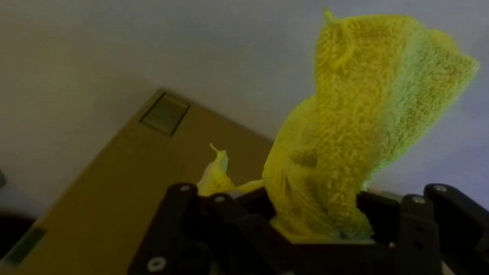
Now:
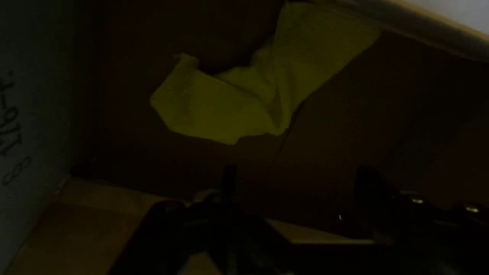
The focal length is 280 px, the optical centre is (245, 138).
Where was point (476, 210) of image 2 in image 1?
on the gripper
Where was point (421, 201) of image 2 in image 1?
on the gripper
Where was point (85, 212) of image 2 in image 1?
out of view
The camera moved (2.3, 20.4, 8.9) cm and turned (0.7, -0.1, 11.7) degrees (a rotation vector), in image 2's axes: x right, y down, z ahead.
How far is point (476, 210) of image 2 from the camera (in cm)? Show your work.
Match in image 1: it moves with the camera, so can't triangulate
Depth by eye ≈ 11.0 cm
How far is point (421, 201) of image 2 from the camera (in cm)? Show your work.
Match in image 1: it moves with the camera, so can't triangulate
Depth by eye ≈ 11.9 cm
